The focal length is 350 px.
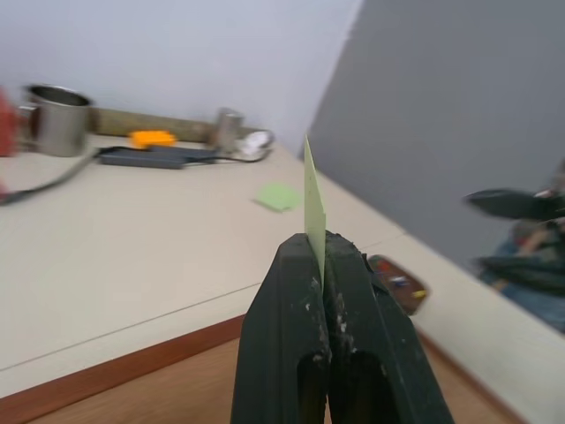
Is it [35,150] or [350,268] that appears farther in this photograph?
[35,150]

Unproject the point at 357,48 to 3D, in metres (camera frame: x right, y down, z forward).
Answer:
(0.189, -0.424, 0.885)

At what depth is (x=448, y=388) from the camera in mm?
323

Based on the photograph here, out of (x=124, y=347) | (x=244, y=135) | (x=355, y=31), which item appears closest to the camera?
(x=124, y=347)

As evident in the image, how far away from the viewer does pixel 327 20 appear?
83.7cm

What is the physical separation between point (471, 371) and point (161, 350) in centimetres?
33.3

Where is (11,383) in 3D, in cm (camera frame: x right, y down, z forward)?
(-16.0, 10.0, 20.1)

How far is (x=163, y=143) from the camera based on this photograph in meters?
0.61

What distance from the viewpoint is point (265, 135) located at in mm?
800

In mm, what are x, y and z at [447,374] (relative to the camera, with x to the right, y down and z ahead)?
(162, 160, 341)

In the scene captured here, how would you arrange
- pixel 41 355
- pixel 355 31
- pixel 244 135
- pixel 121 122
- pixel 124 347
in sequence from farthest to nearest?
pixel 355 31
pixel 244 135
pixel 121 122
pixel 124 347
pixel 41 355

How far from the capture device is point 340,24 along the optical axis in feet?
2.86

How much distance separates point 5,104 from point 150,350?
36.6 centimetres

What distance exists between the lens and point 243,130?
2.629 ft

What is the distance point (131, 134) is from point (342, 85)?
0.57 m

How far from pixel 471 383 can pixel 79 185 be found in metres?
0.49

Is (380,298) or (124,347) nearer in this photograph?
(380,298)

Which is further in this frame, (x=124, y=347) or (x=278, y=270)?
(x=124, y=347)

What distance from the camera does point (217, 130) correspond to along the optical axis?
27.43 inches

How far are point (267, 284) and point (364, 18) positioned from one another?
959mm

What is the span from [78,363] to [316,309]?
231 millimetres

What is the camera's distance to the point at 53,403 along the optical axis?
0.19 meters

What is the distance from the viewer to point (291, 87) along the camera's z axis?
88.1 centimetres
